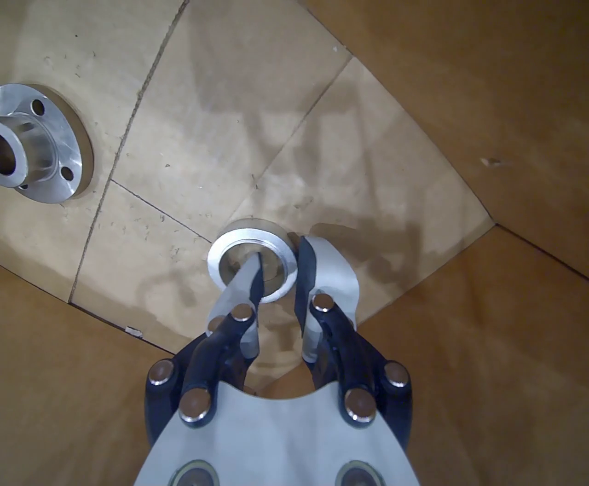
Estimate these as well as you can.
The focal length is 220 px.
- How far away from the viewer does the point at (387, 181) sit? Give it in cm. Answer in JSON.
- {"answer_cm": 11.0}
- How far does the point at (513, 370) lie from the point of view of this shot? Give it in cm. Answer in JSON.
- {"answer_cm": 7.7}
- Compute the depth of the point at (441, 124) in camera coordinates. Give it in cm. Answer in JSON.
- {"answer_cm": 8.3}
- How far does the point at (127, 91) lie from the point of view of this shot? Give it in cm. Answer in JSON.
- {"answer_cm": 9.2}
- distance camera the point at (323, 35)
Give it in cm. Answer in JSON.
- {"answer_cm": 8.1}
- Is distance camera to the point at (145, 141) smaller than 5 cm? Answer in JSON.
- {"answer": false}
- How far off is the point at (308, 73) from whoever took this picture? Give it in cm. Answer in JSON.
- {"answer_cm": 8.9}
